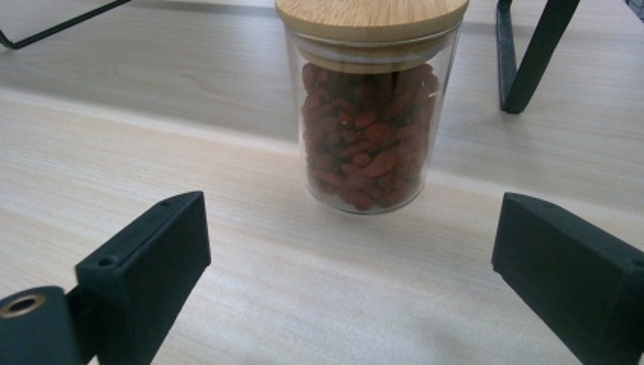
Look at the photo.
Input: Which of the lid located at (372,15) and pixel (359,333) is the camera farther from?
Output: Pixel (359,333)
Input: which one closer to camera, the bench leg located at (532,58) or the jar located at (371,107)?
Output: The jar
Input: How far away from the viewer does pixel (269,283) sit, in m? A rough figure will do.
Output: 0.18 metres
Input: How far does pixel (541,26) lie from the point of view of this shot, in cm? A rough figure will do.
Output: 21 centimetres
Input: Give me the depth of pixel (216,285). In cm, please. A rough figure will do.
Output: 18 centimetres
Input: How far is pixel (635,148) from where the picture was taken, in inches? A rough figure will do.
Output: 10 inches
